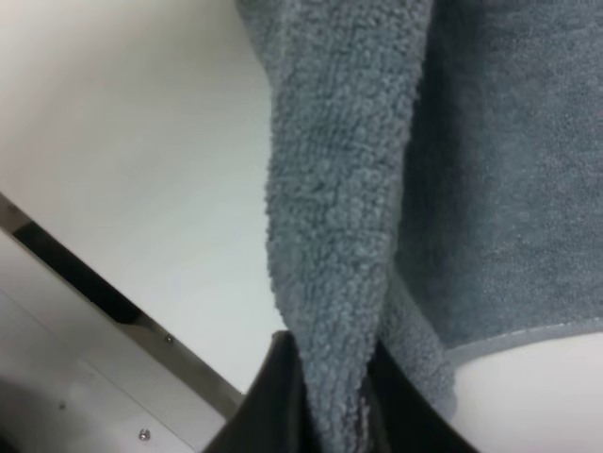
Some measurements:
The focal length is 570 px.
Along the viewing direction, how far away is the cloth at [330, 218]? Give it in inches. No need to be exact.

about 4 inches

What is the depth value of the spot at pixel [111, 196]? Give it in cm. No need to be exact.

about 26 centimeters

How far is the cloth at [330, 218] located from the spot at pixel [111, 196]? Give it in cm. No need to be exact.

about 18 centimeters

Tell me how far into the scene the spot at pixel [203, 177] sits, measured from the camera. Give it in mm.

about 257 millimeters

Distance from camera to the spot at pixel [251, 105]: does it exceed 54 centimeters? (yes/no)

no

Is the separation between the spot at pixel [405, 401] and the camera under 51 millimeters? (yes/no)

no

